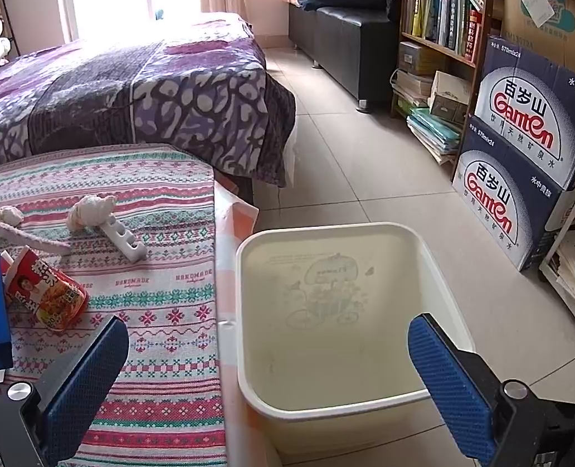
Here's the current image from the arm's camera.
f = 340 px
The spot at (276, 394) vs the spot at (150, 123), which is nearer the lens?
spot at (276, 394)

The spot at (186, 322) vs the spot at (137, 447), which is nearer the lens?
spot at (137, 447)

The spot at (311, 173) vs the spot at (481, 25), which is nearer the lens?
spot at (481, 25)

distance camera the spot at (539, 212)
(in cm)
60.6

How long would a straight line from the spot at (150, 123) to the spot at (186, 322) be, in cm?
46.7

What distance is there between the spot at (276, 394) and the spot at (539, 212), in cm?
64.9

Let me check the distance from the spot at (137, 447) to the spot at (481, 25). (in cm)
103.9

